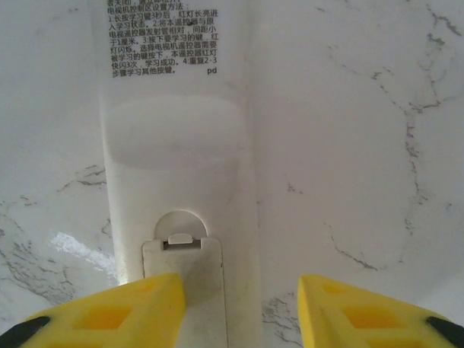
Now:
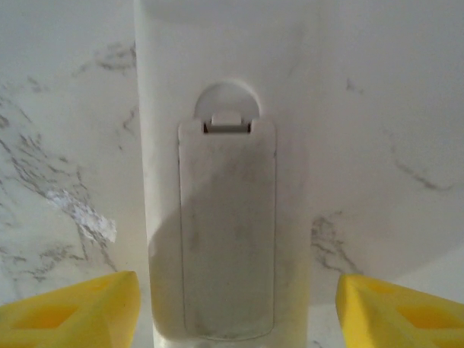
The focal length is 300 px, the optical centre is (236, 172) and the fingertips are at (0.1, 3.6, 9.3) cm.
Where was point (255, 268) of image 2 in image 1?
out of view
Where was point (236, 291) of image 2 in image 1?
out of view
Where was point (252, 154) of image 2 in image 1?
[202, 266]
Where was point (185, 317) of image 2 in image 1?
out of view
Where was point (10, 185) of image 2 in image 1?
[5, 285]
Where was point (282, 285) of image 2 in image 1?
out of view
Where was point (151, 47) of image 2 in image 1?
[116, 186]
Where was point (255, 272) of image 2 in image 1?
out of view
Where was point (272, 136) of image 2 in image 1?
[218, 251]
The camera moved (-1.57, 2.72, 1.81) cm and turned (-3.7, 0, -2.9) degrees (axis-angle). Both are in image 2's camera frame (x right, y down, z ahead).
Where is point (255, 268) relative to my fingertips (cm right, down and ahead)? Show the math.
In image 1: out of view, so can't triangulate
Depth ~ 8.3 cm
Right of the camera = (x - centre x) * depth / focal length = (255 - 236) * 8.3 / 300 = 0.5 cm
Down from the camera = (y - centre y) * depth / focal length = (268 - 172) * 8.3 / 300 = 2.7 cm
From the fingertips = (right, down, depth) - fingertips = (0.5, 2.7, 8.3) - (0.1, 3.6, 9.3) = (0.4, -0.9, -1.0) cm
If I closed now, would that point be between the fingertips? maybe
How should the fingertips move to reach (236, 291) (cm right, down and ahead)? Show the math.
In image 1: out of view, so can't triangulate
Depth ~ 8.4 cm
Right of the camera = (x - centre x) * depth / focal length = (236 - 236) * 8.4 / 300 = 0.0 cm
Down from the camera = (y - centre y) * depth / focal length = (291 - 172) * 8.4 / 300 = 3.3 cm
From the fingertips = (right, down, depth) - fingertips = (0.0, 3.3, 8.4) - (0.1, 3.6, 9.3) = (-0.1, -0.3, -0.9) cm
If I closed now, would that point be between the fingertips? yes
